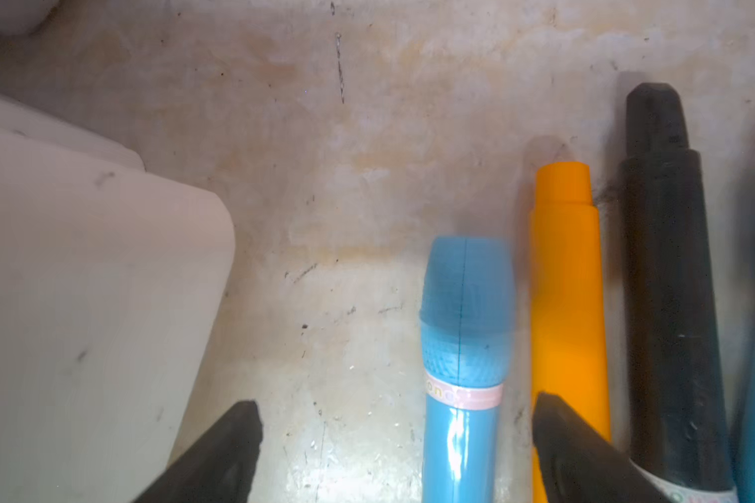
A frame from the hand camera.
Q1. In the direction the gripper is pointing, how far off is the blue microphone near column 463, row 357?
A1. 4.7 cm

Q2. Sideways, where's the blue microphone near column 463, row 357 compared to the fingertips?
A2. right: 3.0 cm

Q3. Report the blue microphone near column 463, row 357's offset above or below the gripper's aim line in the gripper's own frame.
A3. down: 2.1 cm

